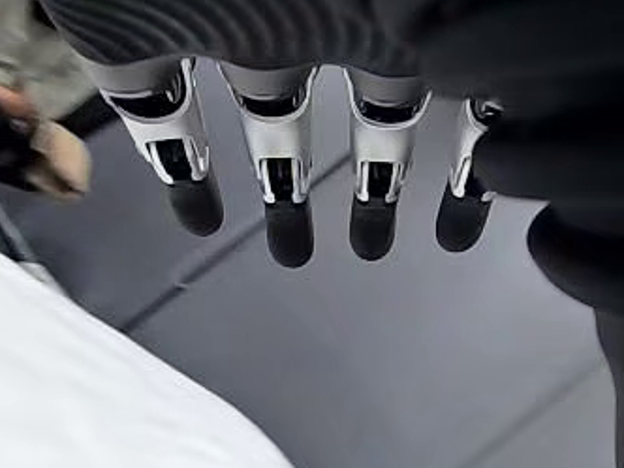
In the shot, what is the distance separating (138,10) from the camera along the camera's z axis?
3.89 inches

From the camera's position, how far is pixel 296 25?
0.092m

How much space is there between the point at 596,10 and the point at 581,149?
13 mm

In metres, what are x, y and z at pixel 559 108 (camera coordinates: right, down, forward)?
(0.026, -0.013, 0.060)

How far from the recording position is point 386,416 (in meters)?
1.011

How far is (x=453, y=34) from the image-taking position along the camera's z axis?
0.065 meters

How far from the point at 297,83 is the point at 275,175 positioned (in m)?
0.043

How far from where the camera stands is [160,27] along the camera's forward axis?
0.336ft

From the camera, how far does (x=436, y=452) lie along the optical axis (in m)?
0.940

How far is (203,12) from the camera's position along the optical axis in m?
0.096

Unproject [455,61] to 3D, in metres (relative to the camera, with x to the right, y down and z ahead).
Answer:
(0.016, -0.019, 0.066)

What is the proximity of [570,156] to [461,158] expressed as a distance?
102 mm

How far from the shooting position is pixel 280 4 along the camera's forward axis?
0.088 metres

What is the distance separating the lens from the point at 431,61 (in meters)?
0.070

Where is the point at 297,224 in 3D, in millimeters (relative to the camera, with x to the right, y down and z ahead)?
(-4, -3, 204)
